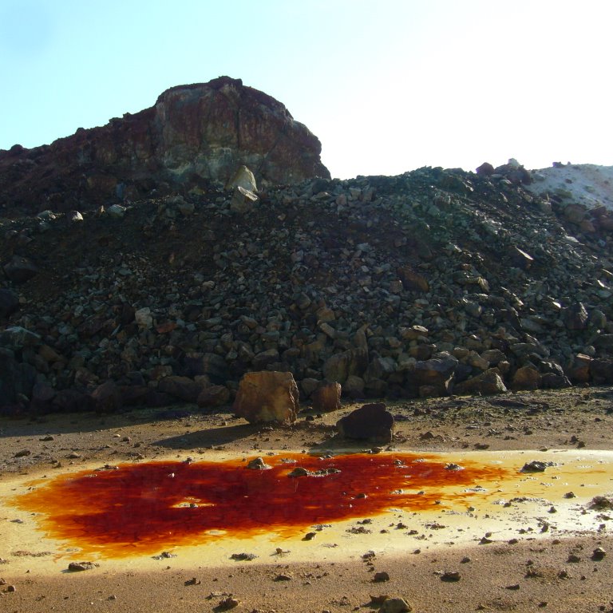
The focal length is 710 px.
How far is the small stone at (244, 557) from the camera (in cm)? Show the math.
Endpoints: (230, 556), (257, 556)
Real size ≈ 25.5 cm
Size in pixels = 257 − 230 = 27 px
Distance from the camera = focal length × real size / size in pixels = 710 × 25.5 / 27 = 670.6 cm
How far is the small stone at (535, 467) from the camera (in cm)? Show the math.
Endpoints: (521, 468), (546, 467)
Real size ≈ 36.7 cm
Size in pixels = √((546 − 521)² + (468 − 467)²) = 25 px
Distance from the camera = focal length × real size / size in pixels = 710 × 36.7 / 25 = 1042.3 cm
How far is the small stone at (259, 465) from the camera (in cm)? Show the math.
Endpoints: (246, 465), (271, 468)
Real size ≈ 38.7 cm
Size in pixels = √((271 − 246)² + (468 − 465)²) = 25 px
Distance from the camera = focal length × real size / size in pixels = 710 × 38.7 / 25 = 1099.1 cm
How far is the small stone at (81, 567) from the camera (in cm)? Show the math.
Endpoints: (66, 568), (98, 566)
Real size ≈ 28.9 cm
Size in pixels = √((98 − 66)² + (568 − 566)²) = 32 px
Distance from the camera = focal length × real size / size in pixels = 710 × 28.9 / 32 = 641.2 cm
